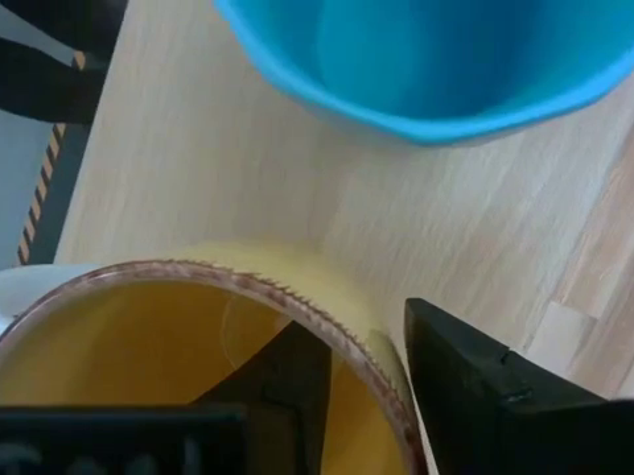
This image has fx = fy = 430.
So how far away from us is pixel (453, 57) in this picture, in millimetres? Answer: About 167 millimetres
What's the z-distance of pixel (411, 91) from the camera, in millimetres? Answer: About 171 millimetres
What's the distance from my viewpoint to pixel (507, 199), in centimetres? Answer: About 17.4 centimetres
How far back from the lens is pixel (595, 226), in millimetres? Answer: About 296 millimetres
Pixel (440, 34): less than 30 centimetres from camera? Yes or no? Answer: Yes
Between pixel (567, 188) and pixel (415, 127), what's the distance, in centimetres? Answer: About 13.2 centimetres
